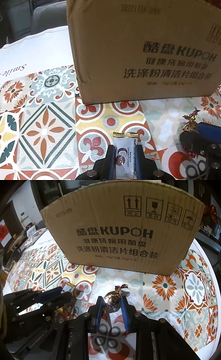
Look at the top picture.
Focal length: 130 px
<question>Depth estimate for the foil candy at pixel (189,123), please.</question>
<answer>Approx. 5.3 inches</answer>
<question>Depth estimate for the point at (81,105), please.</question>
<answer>Approx. 7.1 inches</answer>
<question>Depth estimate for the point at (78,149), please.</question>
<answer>Approx. 5.4 inches</answer>
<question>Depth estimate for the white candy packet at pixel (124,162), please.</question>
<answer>Approx. 4.3 inches</answer>
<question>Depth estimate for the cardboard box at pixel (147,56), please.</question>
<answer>Approx. 5.0 inches</answer>
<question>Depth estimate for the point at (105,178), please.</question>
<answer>Approx. 2.7 inches</answer>
